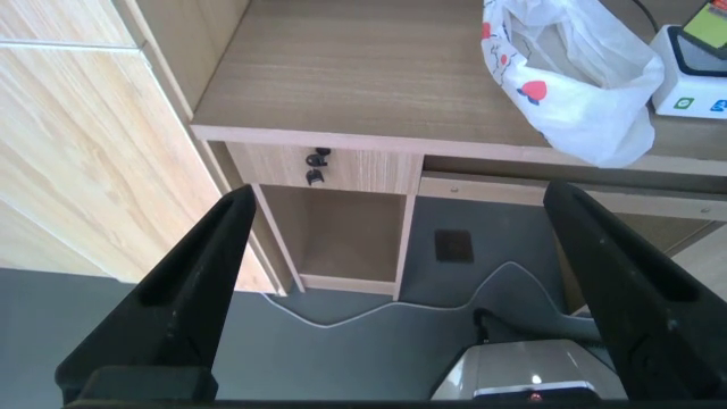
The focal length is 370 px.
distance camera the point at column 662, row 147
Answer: The point at column 662, row 147 sits about 18.8 in away.
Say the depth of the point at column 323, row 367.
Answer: 39.4 in, roughly.
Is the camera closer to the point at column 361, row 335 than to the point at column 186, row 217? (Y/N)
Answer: N
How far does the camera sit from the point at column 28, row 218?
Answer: It's about 30.8 in away.
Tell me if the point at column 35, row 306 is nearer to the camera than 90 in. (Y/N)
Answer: Y
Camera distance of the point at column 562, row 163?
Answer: About 19.2 in from the camera.
